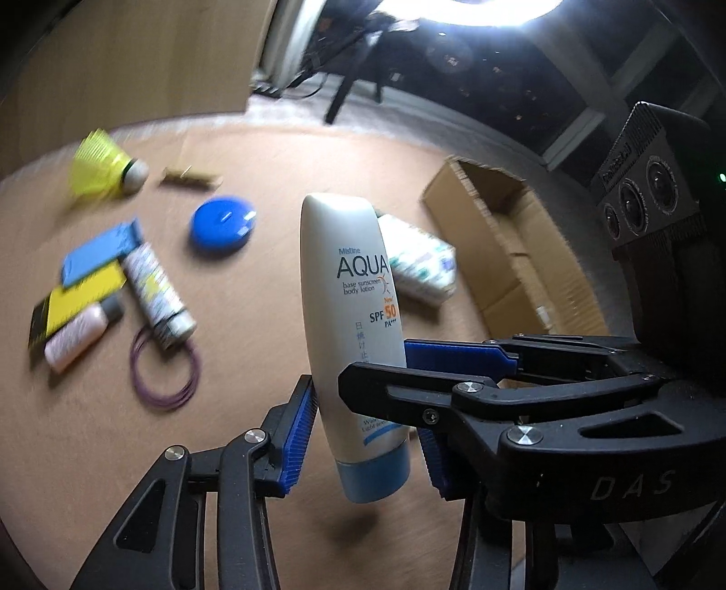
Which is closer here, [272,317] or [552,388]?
[552,388]

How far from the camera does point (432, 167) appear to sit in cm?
35.6

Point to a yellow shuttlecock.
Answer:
(101,169)

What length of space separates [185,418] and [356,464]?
0.106 meters

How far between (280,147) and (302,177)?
58mm

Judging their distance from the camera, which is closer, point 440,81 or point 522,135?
point 440,81

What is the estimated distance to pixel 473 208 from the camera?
233mm

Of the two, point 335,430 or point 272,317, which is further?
point 272,317

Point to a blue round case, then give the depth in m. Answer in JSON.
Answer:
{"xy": [222, 221], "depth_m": 0.181}

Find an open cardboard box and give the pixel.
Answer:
(513,255)

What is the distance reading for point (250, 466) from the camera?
0.207ft

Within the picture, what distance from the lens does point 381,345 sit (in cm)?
10.9

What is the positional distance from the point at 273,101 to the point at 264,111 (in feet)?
0.140

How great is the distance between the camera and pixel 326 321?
10.4 cm

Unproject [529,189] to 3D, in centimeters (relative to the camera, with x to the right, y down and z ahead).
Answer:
(23.6, -17.1, 32.2)

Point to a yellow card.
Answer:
(81, 299)

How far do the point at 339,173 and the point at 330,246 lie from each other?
0.208m

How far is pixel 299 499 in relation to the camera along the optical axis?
0.135 m

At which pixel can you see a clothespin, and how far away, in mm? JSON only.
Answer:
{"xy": [188, 177], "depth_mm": 193}

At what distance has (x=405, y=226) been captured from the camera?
0.749ft

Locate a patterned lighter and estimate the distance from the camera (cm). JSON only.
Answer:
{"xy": [157, 292], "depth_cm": 14.3}

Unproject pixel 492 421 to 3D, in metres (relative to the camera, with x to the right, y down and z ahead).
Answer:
(0.030, 0.027, 0.057)

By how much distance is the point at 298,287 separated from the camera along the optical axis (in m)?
0.197
